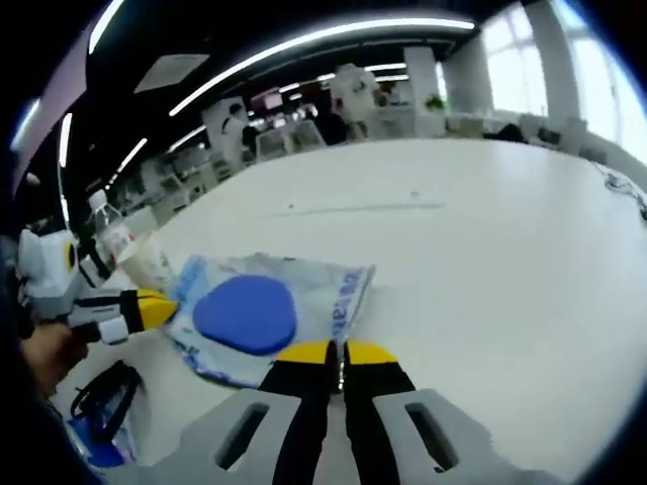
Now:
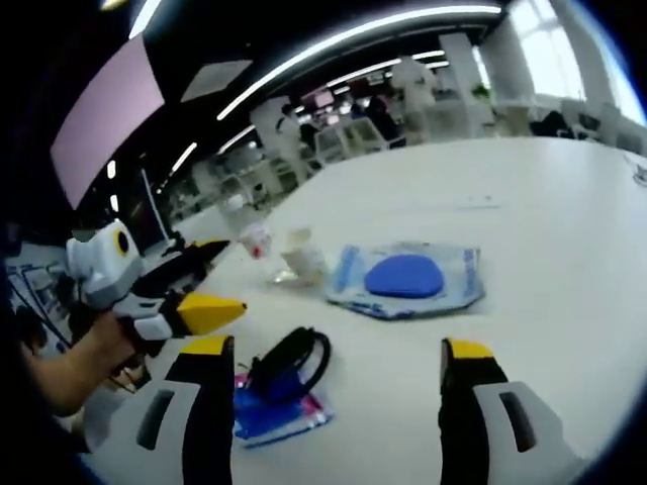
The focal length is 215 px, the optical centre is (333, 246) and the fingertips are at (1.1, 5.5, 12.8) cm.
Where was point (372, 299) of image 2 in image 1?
[195, 340]
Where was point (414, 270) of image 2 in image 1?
[258, 304]
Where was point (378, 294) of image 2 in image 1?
[205, 335]
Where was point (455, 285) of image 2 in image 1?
[313, 337]
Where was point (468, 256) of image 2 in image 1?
[350, 283]
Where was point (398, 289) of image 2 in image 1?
[228, 334]
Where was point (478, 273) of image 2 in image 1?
[356, 316]
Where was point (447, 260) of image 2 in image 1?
[314, 287]
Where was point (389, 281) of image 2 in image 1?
[220, 318]
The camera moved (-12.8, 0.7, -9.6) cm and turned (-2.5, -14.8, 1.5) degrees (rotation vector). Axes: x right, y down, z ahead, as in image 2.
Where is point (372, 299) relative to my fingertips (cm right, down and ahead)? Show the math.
Same point in image 1: (195, 340)
Lens distortion: too large to triangulate
Estimated depth ≈ 27.1 cm
Right of the camera ≈ 5.1 cm
Down from the camera ≈ 7.0 cm
Offset = (right, down, depth) - fingertips = (5.1, 7.0, 27.1) - (1.1, 5.5, 12.8) = (4.0, 1.5, 14.3) cm
Between the fingers? no
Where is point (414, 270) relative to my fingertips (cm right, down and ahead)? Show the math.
Same point in image 1: (258, 304)
Lens distortion: too large to triangulate
Estimated depth ≈ 27.5 cm
Right of the camera ≈ 11.1 cm
Down from the camera ≈ 3.3 cm
Offset = (right, down, depth) - fingertips = (11.1, 3.3, 27.5) - (1.1, 5.5, 12.8) = (10.0, -2.2, 14.7) cm
Between the fingers? no
